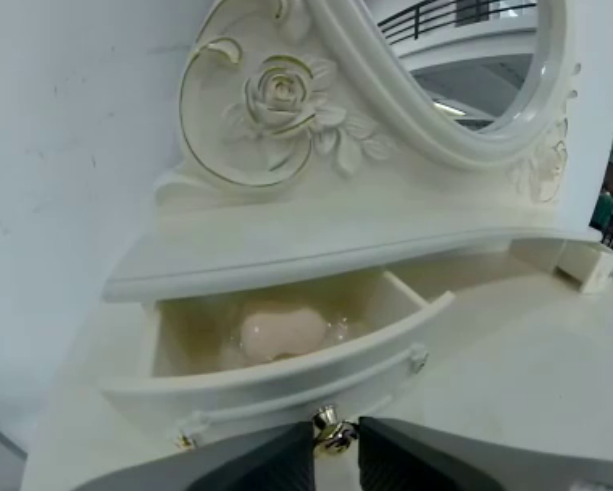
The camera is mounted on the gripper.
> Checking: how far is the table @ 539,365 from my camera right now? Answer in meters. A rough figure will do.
0.15 meters.
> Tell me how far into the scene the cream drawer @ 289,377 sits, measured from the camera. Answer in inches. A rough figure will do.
4 inches.
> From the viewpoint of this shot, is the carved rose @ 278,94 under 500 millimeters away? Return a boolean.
True
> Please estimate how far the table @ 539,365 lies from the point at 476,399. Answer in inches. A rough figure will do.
4 inches.
